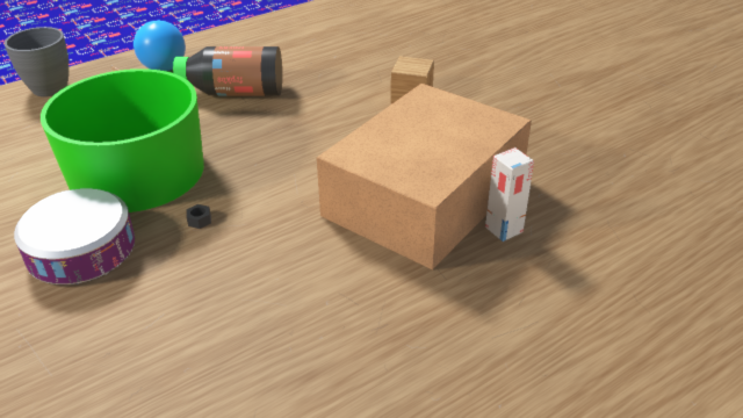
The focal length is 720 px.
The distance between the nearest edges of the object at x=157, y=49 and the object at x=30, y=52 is 2.7 inches.
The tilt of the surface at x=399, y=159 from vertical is 90°.
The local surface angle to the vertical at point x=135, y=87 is 3°.
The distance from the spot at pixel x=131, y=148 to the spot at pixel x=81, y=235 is 3.2 inches.
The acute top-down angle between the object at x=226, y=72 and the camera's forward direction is 88°.
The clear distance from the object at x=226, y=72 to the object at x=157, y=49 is 0.9 inches.
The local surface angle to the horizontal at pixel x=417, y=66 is 0°.
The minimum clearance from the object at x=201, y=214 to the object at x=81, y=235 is 1.7 inches.
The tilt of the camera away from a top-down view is 52°.
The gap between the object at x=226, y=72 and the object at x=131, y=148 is 2.7 inches.
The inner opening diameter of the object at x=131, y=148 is 4.8 inches.
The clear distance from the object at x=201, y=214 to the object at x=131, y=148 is 1.2 inches.
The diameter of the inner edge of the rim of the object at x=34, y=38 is 2.1 inches.
